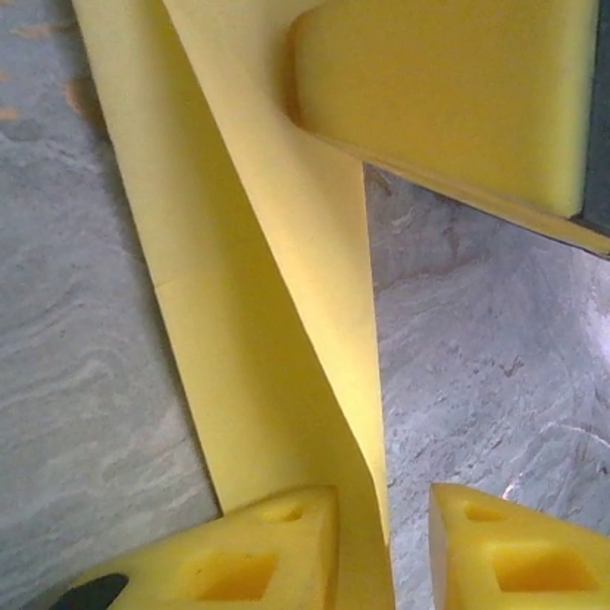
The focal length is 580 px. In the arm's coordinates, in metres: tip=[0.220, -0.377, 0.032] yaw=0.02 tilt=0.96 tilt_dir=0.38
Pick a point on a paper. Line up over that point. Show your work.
Paper: pixel (250, 210)
Going straight down, the gripper lands at: (364, 509)
Error right in the image: about -0.016 m
Error up in the image: about 0.049 m
Image right, in the arm's axes = (cos(yaw), sin(yaw)) = (cos(0.02), sin(0.02)) = (1.000, 0.020)
Image up, in the arm's axes = (-sin(yaw), cos(yaw)) = (-0.020, 1.000)
Move = error right * image right + error up * image up = -0.016 * (1.000, 0.020) + 0.049 * (-0.020, 1.000) = (-0.017, 0.049) m
New position = tip + move = (0.220, -0.377) + (-0.017, 0.049) = (0.203, -0.328) m
Distance to move = sqrt((-0.017)^2 + 0.049^2) = 0.052 m
Lined up before the move (within 0.02 m)? 0.052 >= 0.02, so no
